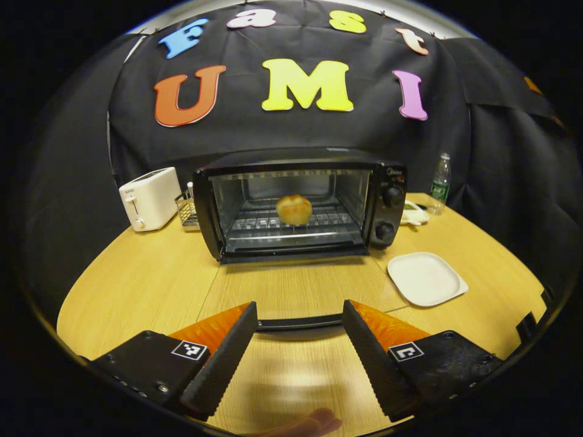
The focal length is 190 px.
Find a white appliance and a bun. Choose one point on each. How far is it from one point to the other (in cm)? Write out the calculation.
White appliance: at (151, 192), depth ~ 39.2 cm
Bun: at (294, 207), depth ~ 35.3 cm
Difference across the image ~ 39.4 cm
Depth difference = 39.2 - 35.3 = 3.9 cm
Straight-line distance = sqrt(difference across the image**2 + depth difference**2) = sqrt(39.4**2 + 3.9**2) = 39.6 cm
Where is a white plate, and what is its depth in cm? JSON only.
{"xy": [429, 283], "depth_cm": 27.6}
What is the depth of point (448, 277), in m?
0.279
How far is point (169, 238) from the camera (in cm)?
40.9
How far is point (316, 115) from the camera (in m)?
0.643
